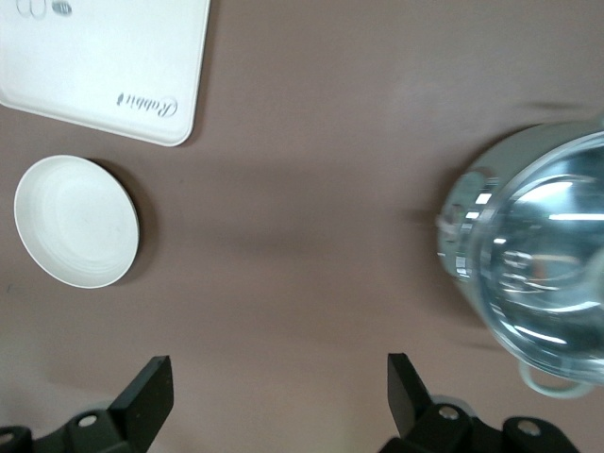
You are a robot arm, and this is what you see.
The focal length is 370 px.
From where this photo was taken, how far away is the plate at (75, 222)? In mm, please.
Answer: 554 mm
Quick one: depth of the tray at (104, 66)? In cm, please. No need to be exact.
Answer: 48 cm
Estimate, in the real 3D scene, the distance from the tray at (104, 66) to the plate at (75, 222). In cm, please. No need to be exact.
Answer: 23 cm
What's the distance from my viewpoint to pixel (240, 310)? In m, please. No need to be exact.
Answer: 0.54 m
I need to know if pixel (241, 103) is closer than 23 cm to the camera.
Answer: nope
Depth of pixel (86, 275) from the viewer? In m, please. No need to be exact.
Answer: 0.57 m
